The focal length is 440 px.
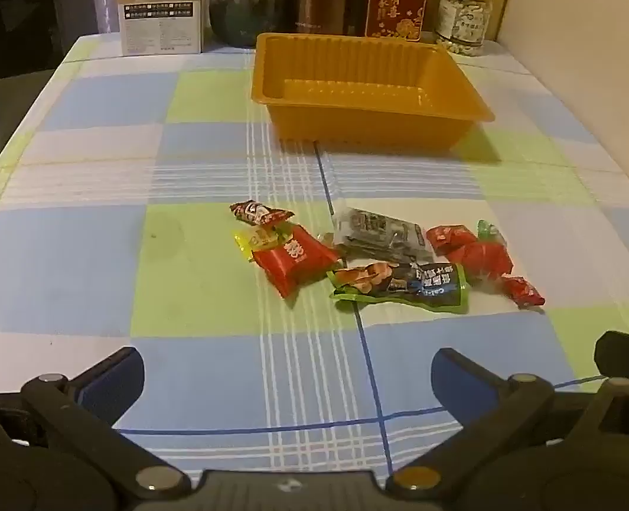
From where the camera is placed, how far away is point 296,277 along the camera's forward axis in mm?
347

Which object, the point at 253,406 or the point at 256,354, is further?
the point at 256,354

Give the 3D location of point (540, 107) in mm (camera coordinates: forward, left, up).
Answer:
(629, -375, 239)

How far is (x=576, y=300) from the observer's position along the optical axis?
0.368 meters

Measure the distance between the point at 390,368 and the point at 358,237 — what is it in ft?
0.367

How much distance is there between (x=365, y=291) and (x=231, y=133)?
264mm

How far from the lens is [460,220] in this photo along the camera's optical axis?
42.7 centimetres

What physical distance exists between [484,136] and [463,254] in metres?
0.263

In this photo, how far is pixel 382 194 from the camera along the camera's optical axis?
17.43 inches

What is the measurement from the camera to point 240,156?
1.523ft

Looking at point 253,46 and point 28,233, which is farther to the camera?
point 253,46

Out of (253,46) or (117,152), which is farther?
(253,46)

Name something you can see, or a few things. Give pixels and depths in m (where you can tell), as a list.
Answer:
- checked worktop (205,319): 0.325 m
- empty orange tray (367,99)
- snack packets (375,254): 0.375 m

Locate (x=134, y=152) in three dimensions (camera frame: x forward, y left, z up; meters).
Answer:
(0.450, 0.198, 0.114)

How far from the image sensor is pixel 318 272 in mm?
361

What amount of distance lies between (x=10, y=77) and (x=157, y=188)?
27.28 inches

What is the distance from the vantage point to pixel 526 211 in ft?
1.468

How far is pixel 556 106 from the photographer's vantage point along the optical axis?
641mm
